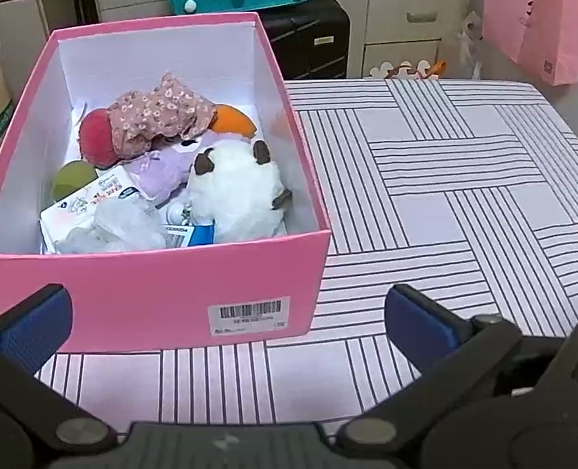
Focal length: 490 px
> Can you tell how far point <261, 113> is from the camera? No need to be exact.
Approx. 47 centimeters.
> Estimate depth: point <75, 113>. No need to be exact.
Approx. 47 centimeters.
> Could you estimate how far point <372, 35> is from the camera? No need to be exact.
Approx. 130 centimeters.
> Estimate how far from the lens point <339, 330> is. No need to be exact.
Approx. 34 centimeters.
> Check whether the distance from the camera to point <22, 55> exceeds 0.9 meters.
Yes.
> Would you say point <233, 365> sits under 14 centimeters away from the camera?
No.
